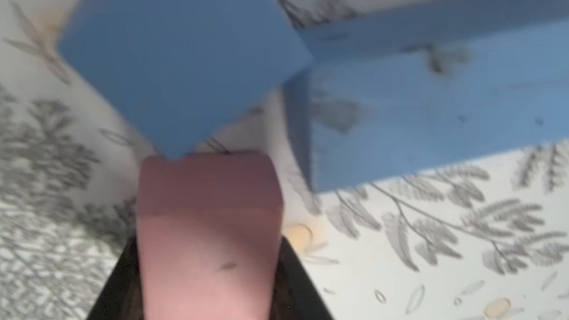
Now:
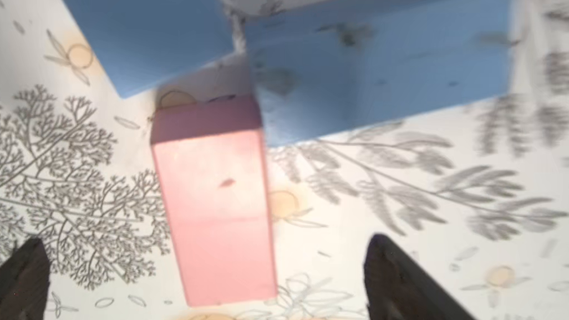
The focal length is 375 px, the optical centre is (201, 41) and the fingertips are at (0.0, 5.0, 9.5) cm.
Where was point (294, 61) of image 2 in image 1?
[367, 90]
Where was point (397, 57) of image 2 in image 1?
[488, 89]
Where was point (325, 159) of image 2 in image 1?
[354, 190]
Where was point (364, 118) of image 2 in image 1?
[430, 160]
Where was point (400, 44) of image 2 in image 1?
[495, 73]
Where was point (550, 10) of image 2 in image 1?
out of view
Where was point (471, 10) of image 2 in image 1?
out of view
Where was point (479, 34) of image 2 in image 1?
out of view
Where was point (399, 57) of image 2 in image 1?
[490, 89]
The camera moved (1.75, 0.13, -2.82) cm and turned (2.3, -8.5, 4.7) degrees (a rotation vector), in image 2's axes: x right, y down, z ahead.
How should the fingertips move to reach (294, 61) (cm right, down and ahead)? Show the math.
In image 1: (367, 90)
Lens distortion: small
Without the rotation = (367, 90) rotated by (-2.3, 8.5, -4.7) degrees = (445, 93)
Shift in x = 445 - 294 = 151 px
Pixels from centre = 445 - 201 = 244 px
Depth = (focal length · move right - pixels from centre · move ahead) / shift = (375 · 1.75 - 244 · (-2.82)) / 151 = (656.25 - (-688.08)) / 151 = 1344.33 / 151 = 8.9 cm
Right of the camera = (x - centre x) · depth / focal length = (294 - 201) · 8.9 / 375 = 2.2 cm
Down from the camera = (y - centre y) · depth / focal length = (61 - 41) · 8.9 / 375 = 0.5 cm
Offset = (right, down, depth) - fingertips = (2.2, 0.5, 8.9) - (0.0, 5.0, 9.5) = (2.2, -4.5, -0.6) cm
Between the fingers? no
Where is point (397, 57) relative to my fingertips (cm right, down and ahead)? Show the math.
In image 1: (488, 89)
Lens distortion: small
Without the rotation = (488, 89) rotated by (-2.3, 8.5, -4.7) degrees = (595, 83)
Shift in x = 595 - 397 = 198 px
Pixels from centre = 595 - 201 = 394 px
Depth = (focal length · move right - pixels from centre · move ahead) / shift = (375 · 1.75 - 394 · (-2.82)) / 198 = (656.25 - (-1111.08)) / 198 = 1767.33 / 198 = 8.9 cm
Right of the camera = (x - centre x) · depth / focal length = (397 - 201) · 8.9 / 375 = 4.7 cm
Down from the camera = (y - centre y) · depth / focal length = (57 - 41) · 8.9 / 375 = 0.4 cm
Offset = (right, down, depth) - fingertips = (4.7, 0.4, 8.9) - (0.0, 5.0, 9.5) = (4.7, -4.6, -0.6) cm
Between the fingers? no
